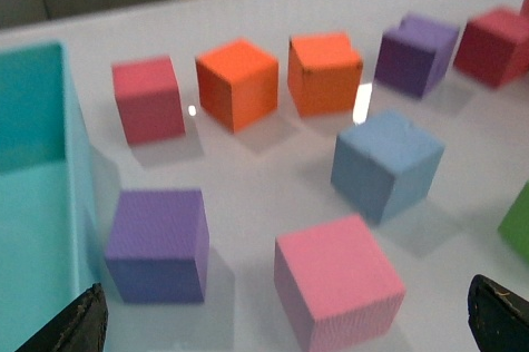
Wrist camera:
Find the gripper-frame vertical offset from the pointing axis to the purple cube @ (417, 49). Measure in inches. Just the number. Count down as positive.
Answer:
1.4
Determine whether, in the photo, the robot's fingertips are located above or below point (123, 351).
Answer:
above
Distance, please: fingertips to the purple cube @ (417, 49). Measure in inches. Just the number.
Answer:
16.7
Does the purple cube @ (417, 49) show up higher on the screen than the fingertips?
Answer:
yes
